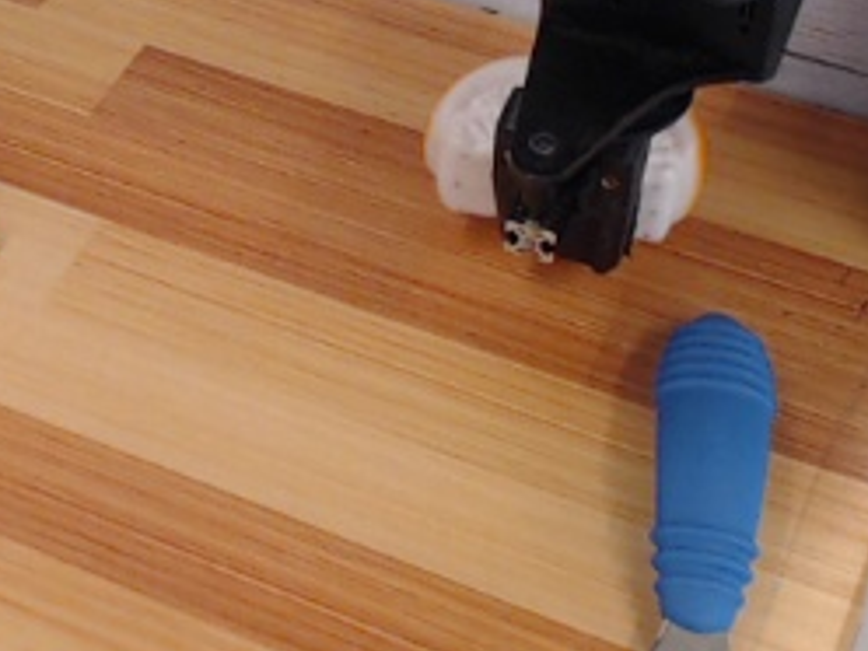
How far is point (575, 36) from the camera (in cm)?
41.8
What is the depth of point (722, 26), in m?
0.402
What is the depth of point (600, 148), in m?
0.419
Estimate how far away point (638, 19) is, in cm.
41.1
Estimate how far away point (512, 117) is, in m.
0.427
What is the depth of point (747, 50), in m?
0.405
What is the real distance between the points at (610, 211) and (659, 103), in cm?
6.4
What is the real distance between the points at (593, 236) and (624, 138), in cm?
3.9
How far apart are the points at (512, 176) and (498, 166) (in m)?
0.004
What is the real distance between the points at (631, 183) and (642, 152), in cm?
0.7
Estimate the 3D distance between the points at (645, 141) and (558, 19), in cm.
3.0
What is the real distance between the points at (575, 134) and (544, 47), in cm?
2.3
